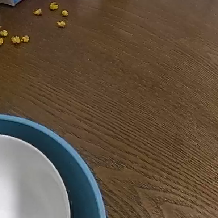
1. Can you see whether the blue bowl at (84, 176) or point (143, 111) is farther from the camera? Answer in a sentence.
Point (143, 111) lies farther out.
2. How far apart are the blue bowl at (84, 176) and point (130, 67) in real space, point to point? Answer in a sentence.
That's roughly 19.3cm.
3. Estimate how far from the lens point (153, 146) is. Answer in a sentence.
That's 25.3cm.
